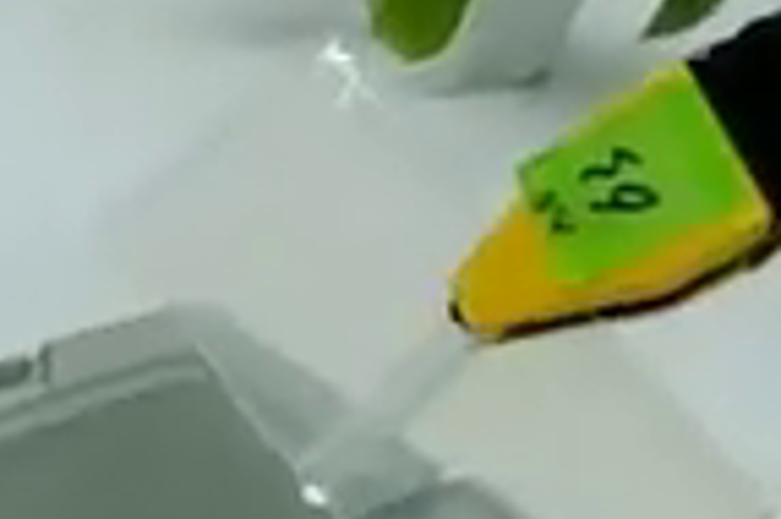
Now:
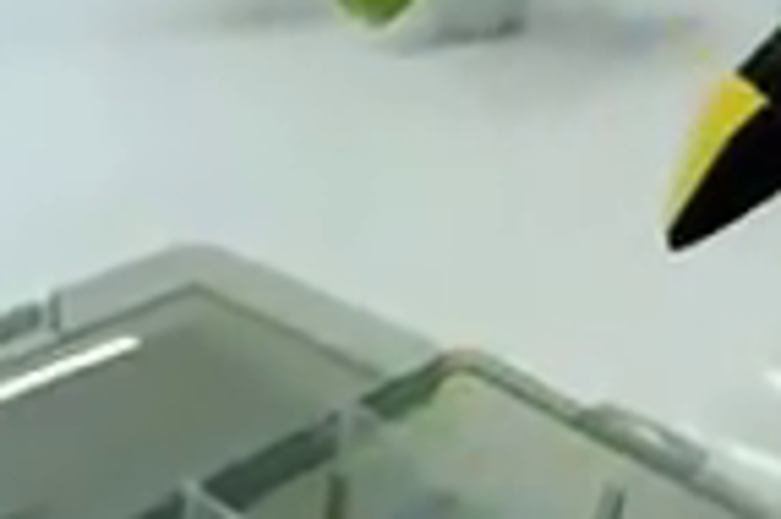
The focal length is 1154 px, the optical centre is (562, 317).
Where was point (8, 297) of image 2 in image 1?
[0, 347]
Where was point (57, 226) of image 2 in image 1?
[59, 251]
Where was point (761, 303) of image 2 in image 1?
[761, 426]
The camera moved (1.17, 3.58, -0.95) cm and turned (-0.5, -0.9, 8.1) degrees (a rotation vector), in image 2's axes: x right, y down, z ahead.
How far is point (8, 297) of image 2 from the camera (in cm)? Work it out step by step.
In image 1: (0, 347)
Lens distortion: too large to triangulate
Depth by eye ≈ 39.6 cm
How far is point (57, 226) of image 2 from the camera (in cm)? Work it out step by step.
In image 1: (59, 251)
Lens distortion: too large to triangulate
Depth by eye ≈ 44.8 cm
